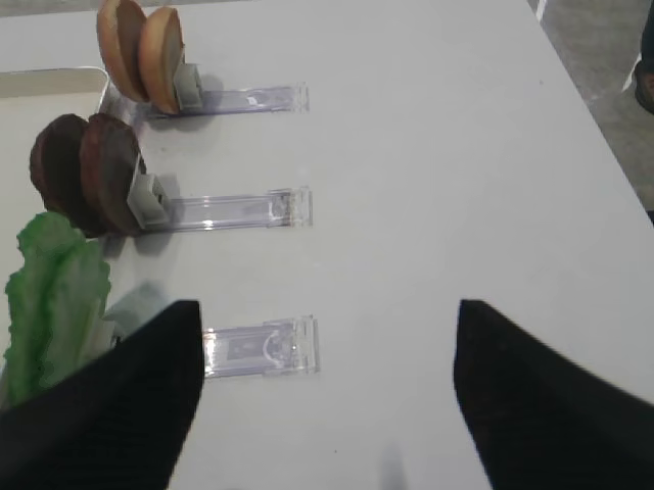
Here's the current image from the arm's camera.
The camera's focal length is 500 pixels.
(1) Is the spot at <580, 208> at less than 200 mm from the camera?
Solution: no
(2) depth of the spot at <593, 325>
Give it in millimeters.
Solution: 347 mm
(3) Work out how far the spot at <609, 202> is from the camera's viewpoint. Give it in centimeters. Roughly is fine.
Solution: 41 cm
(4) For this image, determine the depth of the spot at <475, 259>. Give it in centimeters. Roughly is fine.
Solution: 38 cm
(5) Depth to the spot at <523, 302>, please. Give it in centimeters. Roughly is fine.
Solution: 36 cm
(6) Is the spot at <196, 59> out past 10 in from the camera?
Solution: yes
